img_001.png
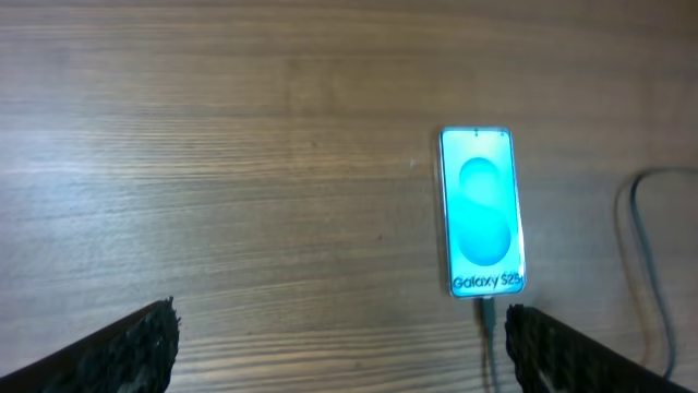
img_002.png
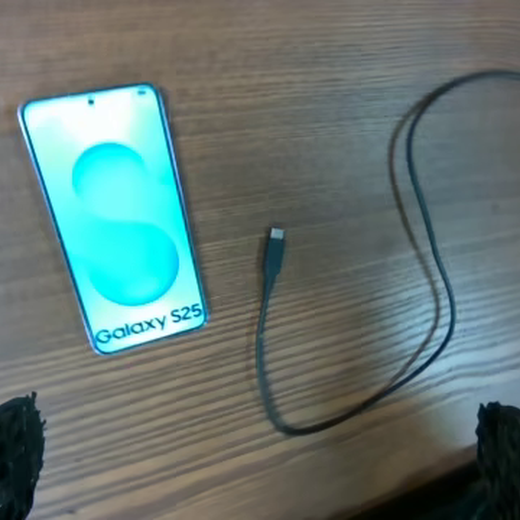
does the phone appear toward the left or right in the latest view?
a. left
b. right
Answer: a. left
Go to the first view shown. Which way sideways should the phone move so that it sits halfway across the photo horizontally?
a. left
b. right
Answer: a. left
